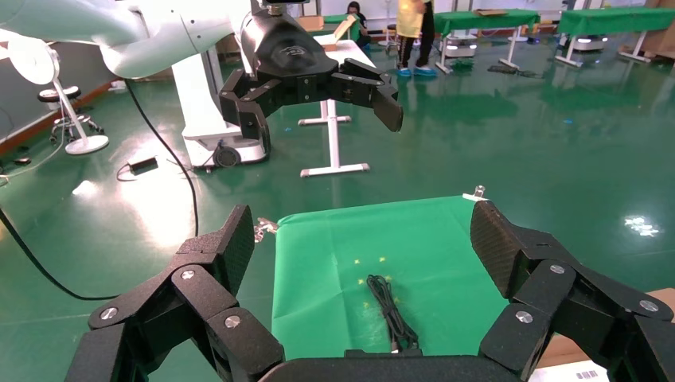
camera depth of the point at (x=175, y=324) = 0.097 m
the point at (x=156, y=292) distance from viewpoint = 0.096 m
the point at (x=617, y=347) depth estimate = 0.089 m
